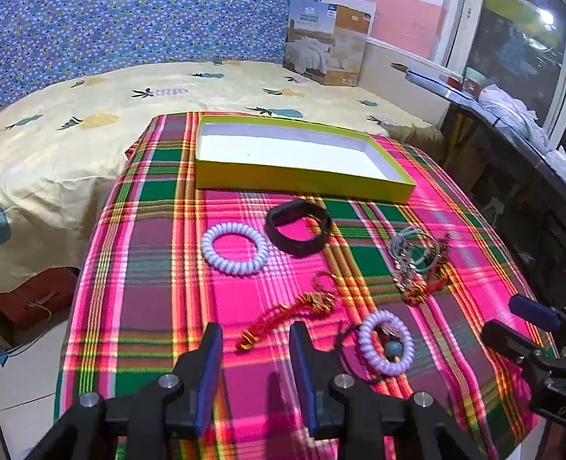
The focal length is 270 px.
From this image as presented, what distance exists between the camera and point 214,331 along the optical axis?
0.106 meters

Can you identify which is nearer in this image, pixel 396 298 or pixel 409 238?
pixel 396 298

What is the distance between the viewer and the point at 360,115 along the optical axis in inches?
38.50

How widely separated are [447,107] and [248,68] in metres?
1.073

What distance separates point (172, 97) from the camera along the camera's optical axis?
0.744 meters

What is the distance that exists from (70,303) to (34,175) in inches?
16.57

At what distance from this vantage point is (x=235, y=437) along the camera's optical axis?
0.371ft

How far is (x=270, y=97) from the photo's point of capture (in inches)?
35.34

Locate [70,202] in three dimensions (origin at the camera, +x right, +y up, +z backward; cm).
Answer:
(-37.5, 6.1, -37.0)

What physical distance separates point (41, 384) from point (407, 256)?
2.820 feet

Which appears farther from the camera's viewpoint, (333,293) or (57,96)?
(57,96)

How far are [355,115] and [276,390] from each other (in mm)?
1005

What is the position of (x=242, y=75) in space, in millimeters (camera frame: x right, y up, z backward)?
(-173, 757, -1144)

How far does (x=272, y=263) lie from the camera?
0.709 feet

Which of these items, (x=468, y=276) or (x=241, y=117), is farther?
(x=241, y=117)

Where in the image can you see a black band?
[299, 230]

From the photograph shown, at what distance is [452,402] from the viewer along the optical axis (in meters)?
0.148

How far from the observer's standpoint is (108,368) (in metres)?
0.120
